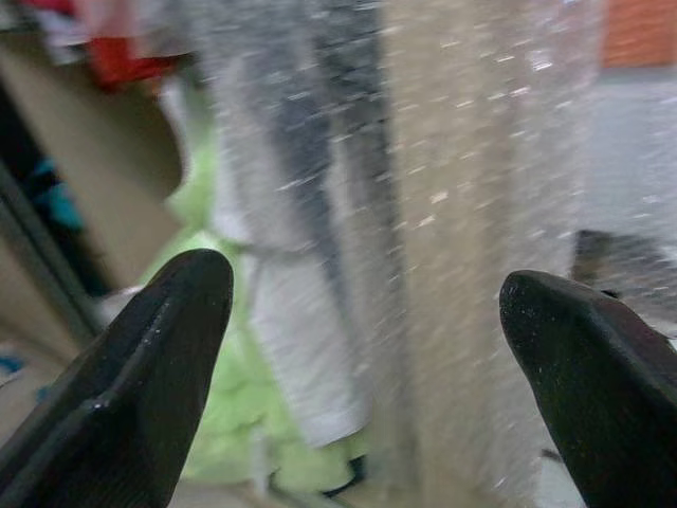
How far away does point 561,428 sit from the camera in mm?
80

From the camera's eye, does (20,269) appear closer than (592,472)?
No

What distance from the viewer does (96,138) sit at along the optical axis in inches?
35.03

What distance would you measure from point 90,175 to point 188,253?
0.950 meters

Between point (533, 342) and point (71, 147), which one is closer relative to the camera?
point (533, 342)

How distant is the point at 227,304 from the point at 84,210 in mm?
949

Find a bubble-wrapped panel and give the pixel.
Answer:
(467, 179)

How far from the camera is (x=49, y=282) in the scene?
2.949 ft

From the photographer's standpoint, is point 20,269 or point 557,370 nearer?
point 557,370

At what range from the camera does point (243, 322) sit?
57.4cm

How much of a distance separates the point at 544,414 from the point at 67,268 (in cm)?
102.1

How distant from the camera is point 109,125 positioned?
90.2 cm

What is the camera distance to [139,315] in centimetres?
6.8

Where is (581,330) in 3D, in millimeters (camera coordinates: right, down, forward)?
(40, 13, 72)

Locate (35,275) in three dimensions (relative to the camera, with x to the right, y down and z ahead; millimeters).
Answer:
(-640, 44, 900)

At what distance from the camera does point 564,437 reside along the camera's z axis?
7.9 cm

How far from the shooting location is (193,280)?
7.9cm
